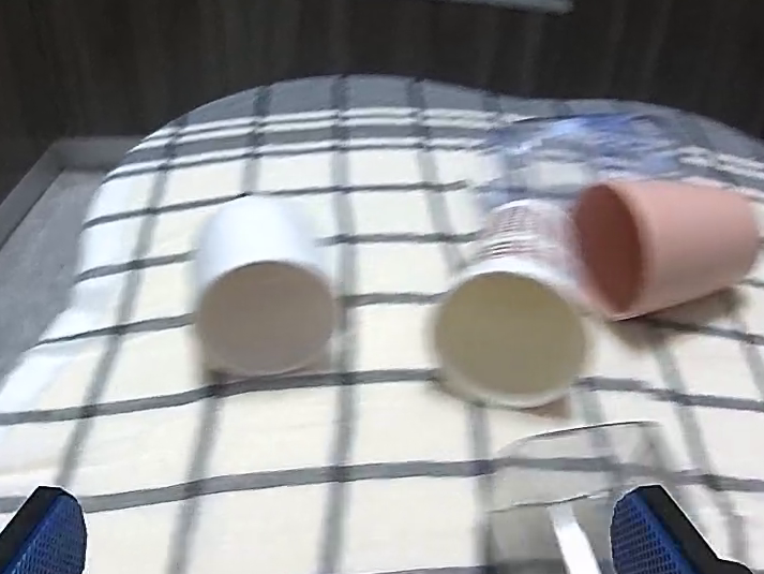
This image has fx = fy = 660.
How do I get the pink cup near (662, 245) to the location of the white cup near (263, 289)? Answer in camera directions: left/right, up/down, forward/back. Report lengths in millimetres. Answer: 193 millimetres to the left, 23 millimetres down, 23 millimetres back
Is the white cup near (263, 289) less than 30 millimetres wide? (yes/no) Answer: no
